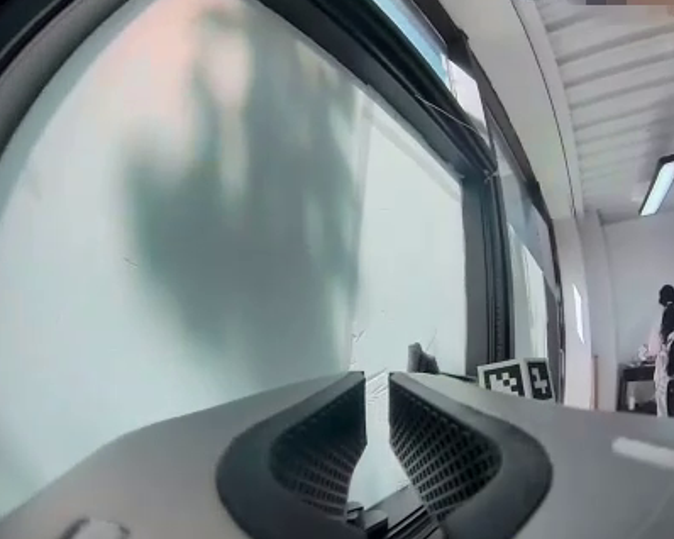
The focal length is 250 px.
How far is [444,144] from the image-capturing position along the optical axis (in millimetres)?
535

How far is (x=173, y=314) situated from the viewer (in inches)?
8.28

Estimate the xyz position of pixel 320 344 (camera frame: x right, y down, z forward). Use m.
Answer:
(-0.020, 0.091, 0.308)

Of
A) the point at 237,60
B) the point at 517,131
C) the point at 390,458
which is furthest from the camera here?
the point at 517,131

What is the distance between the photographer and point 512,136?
1390mm

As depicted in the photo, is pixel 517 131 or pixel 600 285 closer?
pixel 517 131

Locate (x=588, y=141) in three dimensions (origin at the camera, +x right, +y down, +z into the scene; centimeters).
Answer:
(206.0, -103.6, 135.4)

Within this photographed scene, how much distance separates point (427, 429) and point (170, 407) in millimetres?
222

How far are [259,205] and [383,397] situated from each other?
12.59 inches

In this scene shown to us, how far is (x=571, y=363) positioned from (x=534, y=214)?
5.347 ft

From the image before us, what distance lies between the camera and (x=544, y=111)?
1.141 meters

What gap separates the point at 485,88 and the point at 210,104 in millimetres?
1550

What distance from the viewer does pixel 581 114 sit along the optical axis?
1.163 m

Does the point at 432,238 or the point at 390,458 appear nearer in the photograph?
the point at 390,458

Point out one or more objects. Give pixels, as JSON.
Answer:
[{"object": "distant person", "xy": [666, 324]}]

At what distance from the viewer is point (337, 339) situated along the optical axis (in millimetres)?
325

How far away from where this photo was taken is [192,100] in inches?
8.95

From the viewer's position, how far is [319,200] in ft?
1.079
